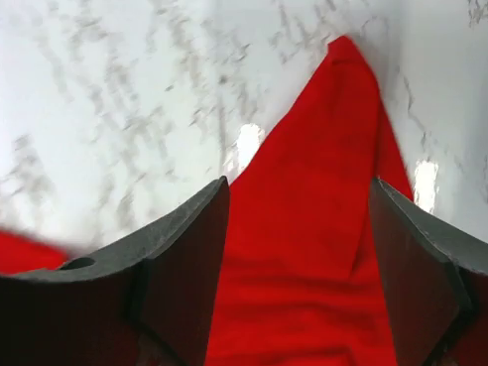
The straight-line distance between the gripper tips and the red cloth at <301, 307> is 140 millimetres.
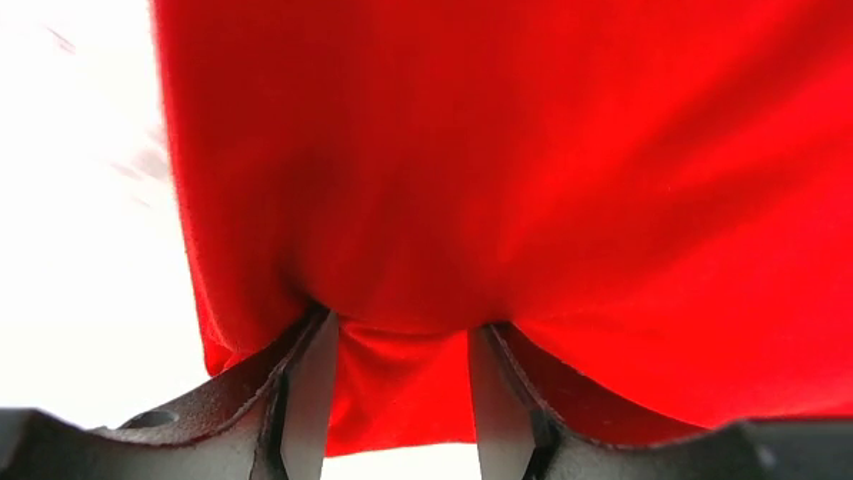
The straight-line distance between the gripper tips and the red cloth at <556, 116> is 67 millimetres.
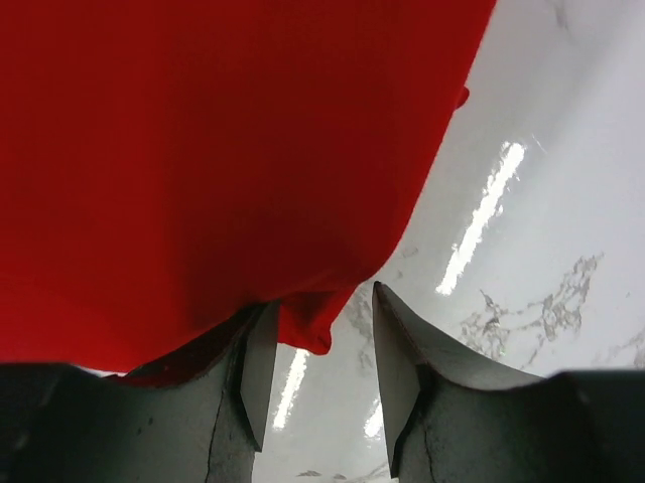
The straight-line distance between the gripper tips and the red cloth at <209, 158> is 63 millimetres.
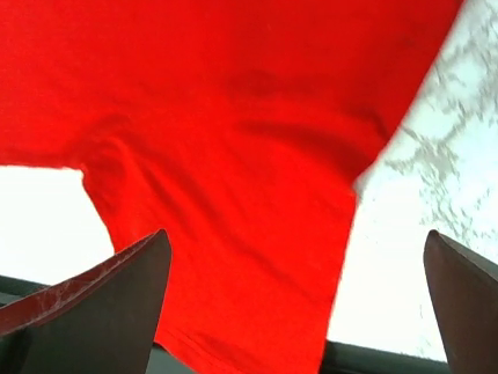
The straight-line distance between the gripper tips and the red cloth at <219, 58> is 134 millimetres.
